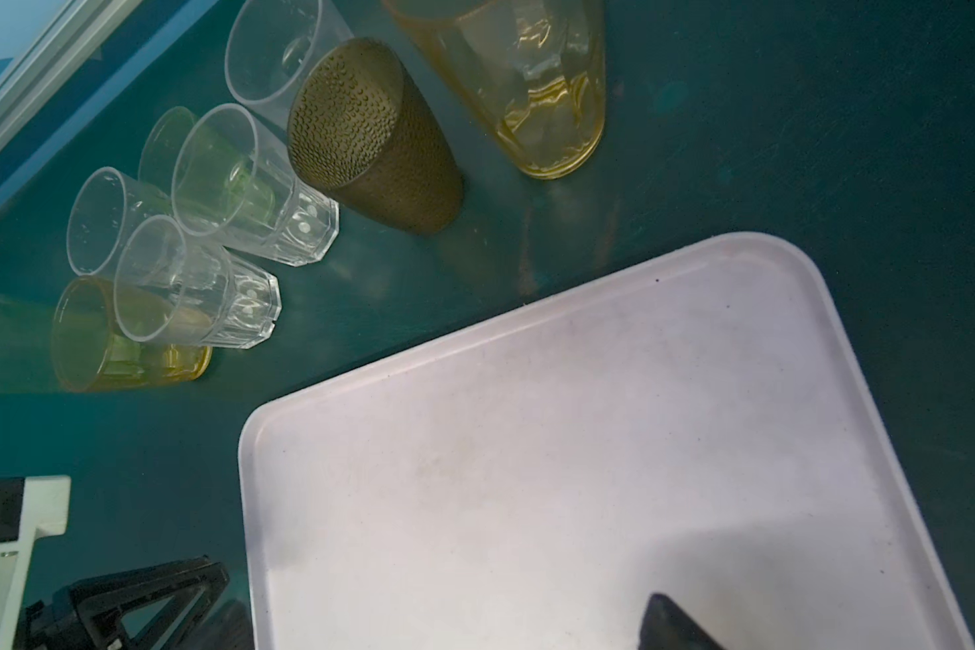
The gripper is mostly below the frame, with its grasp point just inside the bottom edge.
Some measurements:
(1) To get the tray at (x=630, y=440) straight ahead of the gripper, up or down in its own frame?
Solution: down
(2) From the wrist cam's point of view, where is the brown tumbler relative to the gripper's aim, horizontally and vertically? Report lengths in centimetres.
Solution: 3.4 centimetres left and 8.3 centimetres up
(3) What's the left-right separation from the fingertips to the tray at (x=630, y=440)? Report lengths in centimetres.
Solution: 10.5 centimetres right
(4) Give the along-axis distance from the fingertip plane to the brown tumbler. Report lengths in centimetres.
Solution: 18.5 centimetres
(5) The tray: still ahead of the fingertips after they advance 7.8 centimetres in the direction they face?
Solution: yep
